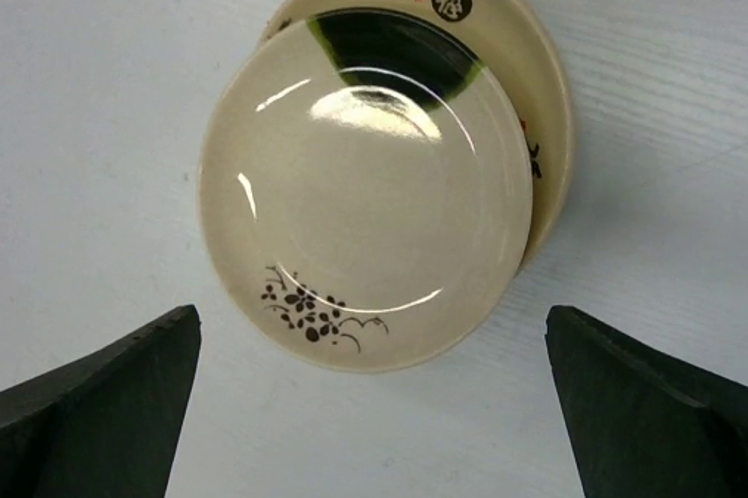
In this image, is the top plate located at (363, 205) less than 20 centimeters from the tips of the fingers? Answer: yes
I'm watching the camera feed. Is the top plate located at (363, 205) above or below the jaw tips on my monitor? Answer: above
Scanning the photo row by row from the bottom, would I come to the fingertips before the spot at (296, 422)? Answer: no
